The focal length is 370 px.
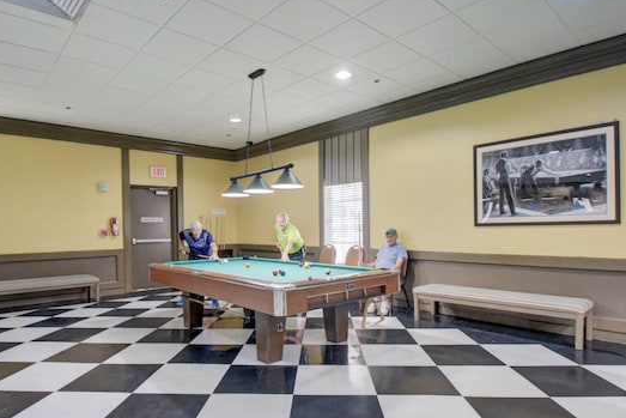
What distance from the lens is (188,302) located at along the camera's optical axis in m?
4.18

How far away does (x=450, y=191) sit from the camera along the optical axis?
15.7 ft

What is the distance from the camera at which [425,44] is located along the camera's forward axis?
3.65 meters

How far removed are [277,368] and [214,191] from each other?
5.42 m

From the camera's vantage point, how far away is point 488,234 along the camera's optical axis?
446cm

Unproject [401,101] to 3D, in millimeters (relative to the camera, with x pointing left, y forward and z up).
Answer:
(-1206, 5214, 1469)

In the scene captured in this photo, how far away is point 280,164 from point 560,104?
4.46m

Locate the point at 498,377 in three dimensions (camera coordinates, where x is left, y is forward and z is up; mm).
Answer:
(-1429, 2877, -1308)

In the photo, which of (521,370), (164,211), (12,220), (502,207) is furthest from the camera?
(164,211)

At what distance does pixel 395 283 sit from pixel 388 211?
6.64ft

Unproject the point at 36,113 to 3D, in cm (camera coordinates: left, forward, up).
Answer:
(402, 532, 138)

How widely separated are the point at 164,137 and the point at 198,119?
1.47 meters

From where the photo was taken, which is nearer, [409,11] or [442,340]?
[409,11]

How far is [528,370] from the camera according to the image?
3.01 meters

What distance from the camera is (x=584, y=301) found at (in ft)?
12.0

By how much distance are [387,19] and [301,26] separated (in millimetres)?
721

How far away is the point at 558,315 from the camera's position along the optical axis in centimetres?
359

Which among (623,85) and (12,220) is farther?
(12,220)

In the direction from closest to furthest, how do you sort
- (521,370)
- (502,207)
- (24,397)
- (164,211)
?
(24,397) → (521,370) → (502,207) → (164,211)

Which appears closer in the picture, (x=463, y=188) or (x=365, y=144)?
(x=463, y=188)

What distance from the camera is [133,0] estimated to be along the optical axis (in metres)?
2.78

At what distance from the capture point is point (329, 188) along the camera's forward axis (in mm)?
6246

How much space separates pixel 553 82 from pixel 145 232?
6.65 m
